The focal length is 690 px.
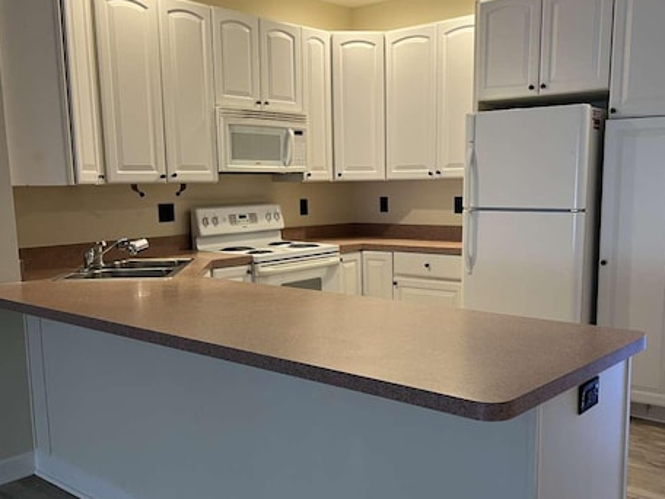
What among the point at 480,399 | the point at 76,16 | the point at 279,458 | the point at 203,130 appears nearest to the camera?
the point at 480,399

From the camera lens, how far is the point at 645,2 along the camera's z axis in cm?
332

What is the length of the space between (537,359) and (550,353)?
0.07m

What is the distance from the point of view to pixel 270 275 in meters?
3.98

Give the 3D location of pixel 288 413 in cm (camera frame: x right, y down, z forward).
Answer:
(-13, 46, 194)

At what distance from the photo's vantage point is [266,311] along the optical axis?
2214 millimetres

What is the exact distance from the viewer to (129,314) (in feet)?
7.22

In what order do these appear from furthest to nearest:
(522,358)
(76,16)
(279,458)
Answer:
(76,16), (279,458), (522,358)

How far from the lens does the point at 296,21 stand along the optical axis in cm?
483

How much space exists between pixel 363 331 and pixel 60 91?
2.09 metres

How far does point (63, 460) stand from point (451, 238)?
2.87 metres

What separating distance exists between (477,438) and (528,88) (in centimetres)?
270

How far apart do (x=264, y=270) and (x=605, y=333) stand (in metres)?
2.42

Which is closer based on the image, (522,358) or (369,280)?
(522,358)

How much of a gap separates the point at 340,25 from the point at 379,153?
112cm

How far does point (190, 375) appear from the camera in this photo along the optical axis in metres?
2.24

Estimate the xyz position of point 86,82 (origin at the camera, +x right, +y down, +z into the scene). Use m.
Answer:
(-1.15, -0.78, 3.39)

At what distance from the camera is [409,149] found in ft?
15.1

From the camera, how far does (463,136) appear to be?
4341 millimetres

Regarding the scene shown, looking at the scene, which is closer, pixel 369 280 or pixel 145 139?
pixel 145 139

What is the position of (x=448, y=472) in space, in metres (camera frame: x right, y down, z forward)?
(0.27, 0.52, 1.58)

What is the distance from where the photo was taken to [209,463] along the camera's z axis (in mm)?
2206

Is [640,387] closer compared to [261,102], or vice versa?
[640,387]
